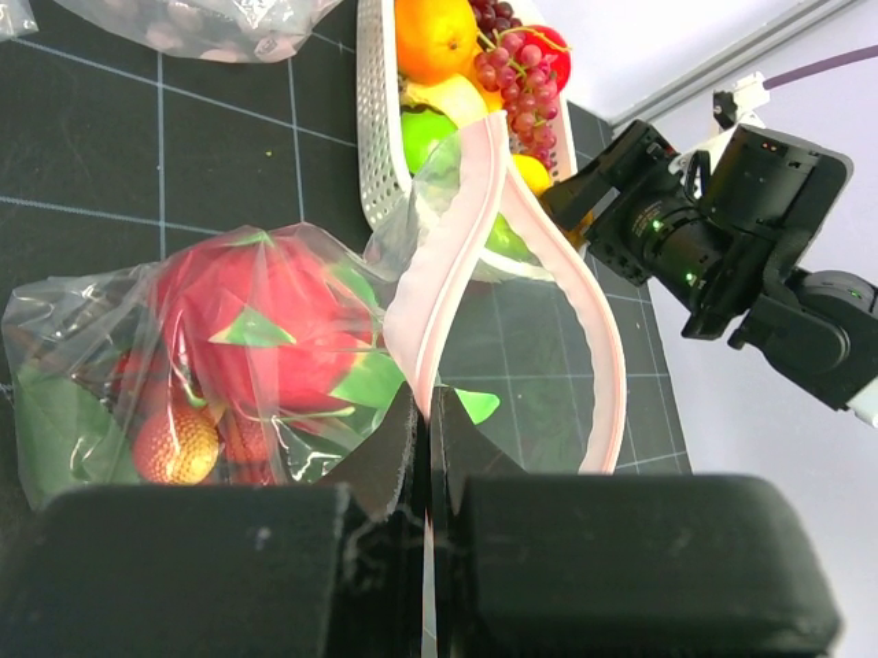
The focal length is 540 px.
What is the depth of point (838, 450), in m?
0.659
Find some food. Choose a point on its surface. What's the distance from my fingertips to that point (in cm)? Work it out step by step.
Where the fingertips would meet: at (428, 398), depth: about 14.9 cm
Food: at (436, 33), depth: about 43.0 cm
Forward = object depth - fingertip depth = 43.0 - 14.9 = 28.1 cm
Right of the fingertips: about 0.1 cm
Down from the fingertips: about -25.8 cm
Straight-line distance = sqrt(forward^2 + right^2 + down^2) = sqrt(28.1^2 + 0.1^2 + (-25.8)^2) = 38.1 cm
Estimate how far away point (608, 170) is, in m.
0.414
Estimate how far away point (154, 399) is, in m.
0.287
